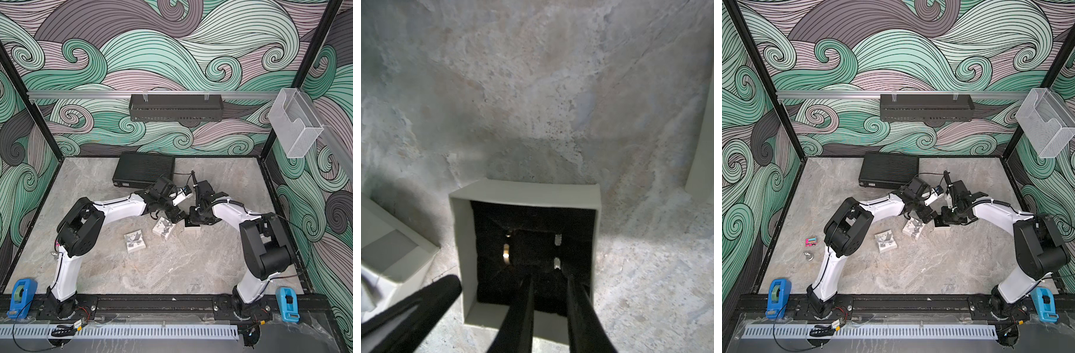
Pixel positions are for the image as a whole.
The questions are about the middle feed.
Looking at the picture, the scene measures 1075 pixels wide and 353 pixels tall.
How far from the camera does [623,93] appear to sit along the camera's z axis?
0.333ft

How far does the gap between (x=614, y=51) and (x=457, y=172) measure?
0.115 meters

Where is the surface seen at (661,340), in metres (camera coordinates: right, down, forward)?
(0.080, 0.098, 0.124)

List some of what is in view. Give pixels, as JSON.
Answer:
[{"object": "open box", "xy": [526, 191]}, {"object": "rings", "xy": [506, 254]}]

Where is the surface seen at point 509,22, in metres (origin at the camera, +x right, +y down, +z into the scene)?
(-0.015, -0.079, 0.108)

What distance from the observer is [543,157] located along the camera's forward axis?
11.9 cm

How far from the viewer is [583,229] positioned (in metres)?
0.100

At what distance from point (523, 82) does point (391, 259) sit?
0.126m

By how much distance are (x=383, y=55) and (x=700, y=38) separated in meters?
0.181

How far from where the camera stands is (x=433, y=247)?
14.7 centimetres

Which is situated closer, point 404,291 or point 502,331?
point 502,331

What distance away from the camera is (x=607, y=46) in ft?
0.325

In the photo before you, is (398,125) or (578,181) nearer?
(578,181)

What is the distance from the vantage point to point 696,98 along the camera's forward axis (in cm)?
9.4

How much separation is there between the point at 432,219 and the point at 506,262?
0.070 meters

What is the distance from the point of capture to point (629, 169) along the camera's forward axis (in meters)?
0.108

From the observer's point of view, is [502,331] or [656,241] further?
[656,241]

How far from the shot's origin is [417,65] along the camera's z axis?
0.418 ft
